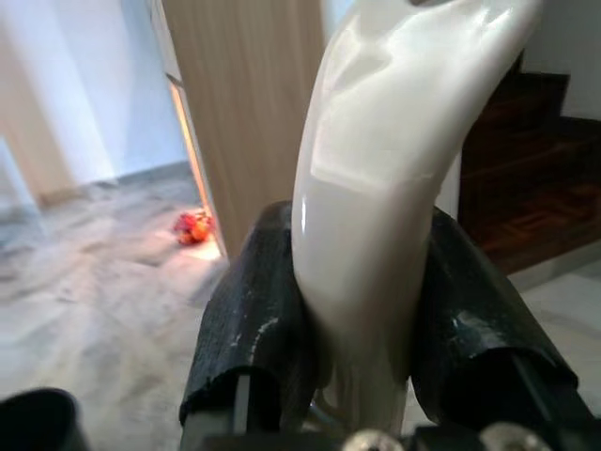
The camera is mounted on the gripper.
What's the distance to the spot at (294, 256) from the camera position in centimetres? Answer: 6.5 cm
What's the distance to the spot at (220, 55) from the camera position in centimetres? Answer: 103.0 cm
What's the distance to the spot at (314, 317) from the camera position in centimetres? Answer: 6.4 cm
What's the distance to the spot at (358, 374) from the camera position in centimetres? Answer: 6.7 cm
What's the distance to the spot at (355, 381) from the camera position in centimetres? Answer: 6.8 cm
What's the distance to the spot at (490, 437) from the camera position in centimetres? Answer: 8.9 cm
